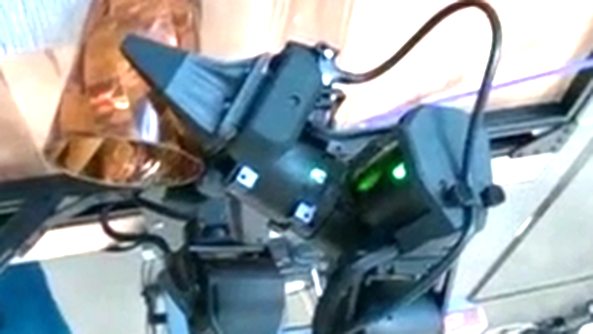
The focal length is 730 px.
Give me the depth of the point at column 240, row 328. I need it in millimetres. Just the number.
608

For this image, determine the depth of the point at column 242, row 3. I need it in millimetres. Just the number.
536

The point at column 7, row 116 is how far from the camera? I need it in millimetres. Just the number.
609

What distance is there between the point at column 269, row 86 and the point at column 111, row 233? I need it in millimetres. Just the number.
439

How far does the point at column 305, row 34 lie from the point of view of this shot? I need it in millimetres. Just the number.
589

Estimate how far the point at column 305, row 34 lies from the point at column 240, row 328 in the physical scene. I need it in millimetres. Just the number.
241

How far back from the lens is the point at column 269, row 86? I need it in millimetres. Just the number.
392

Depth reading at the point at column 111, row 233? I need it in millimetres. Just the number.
779

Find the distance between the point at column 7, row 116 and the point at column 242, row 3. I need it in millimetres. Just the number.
221

